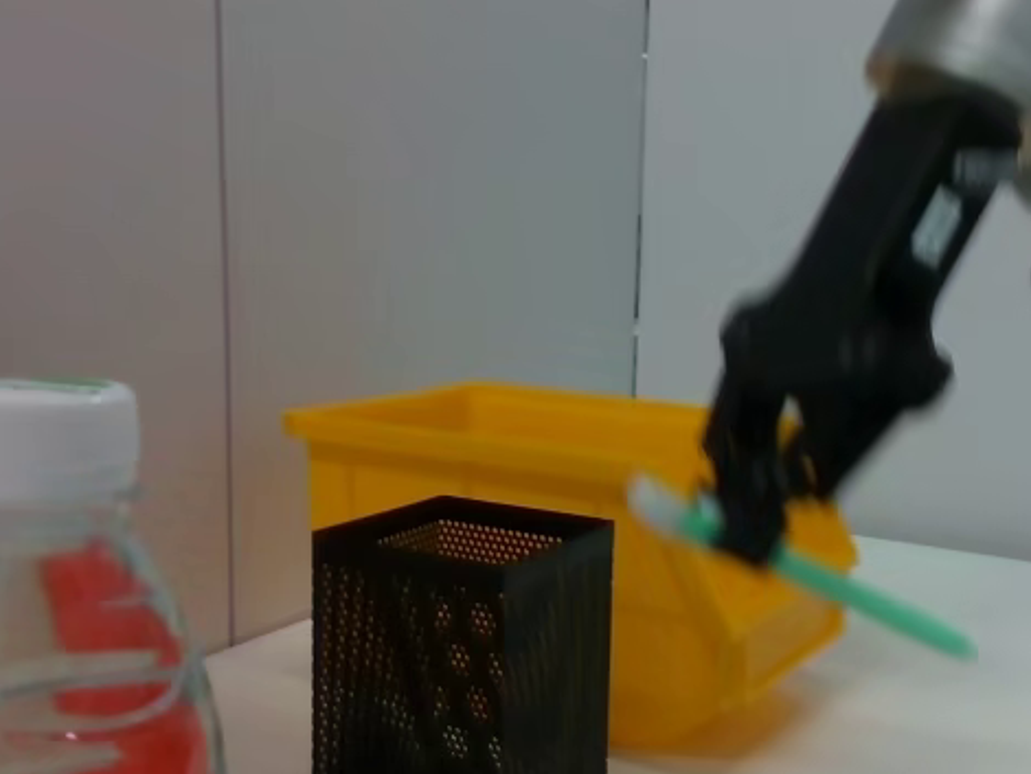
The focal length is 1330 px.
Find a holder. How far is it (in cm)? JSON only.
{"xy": [457, 700], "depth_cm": 39.7}
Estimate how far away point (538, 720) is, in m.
0.409
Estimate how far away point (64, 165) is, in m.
0.525
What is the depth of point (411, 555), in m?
0.395
